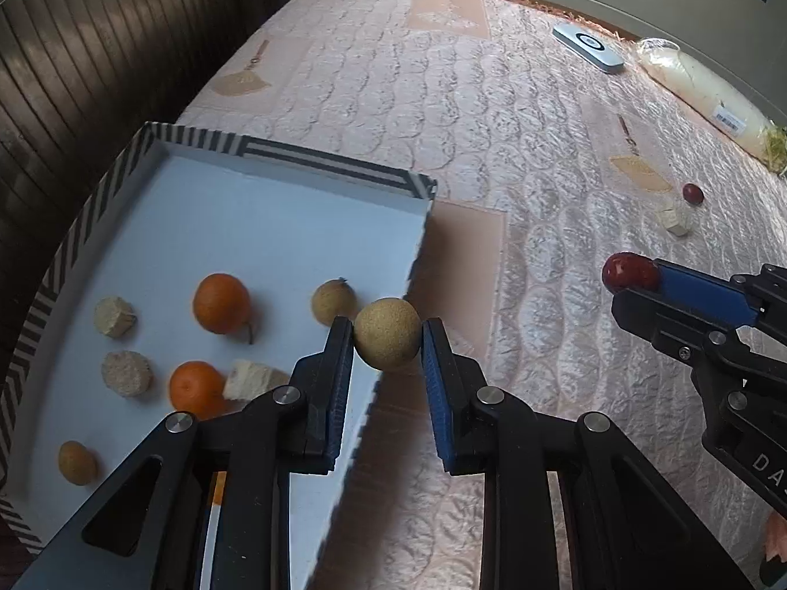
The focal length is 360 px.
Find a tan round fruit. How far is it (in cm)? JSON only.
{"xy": [388, 327], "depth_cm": 11.3}
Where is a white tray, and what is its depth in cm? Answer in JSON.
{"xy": [188, 203], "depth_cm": 22.5}
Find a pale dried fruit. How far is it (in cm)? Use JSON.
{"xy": [124, 372], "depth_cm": 14.8}
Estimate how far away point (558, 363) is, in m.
0.182
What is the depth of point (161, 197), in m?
0.227
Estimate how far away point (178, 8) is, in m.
0.337
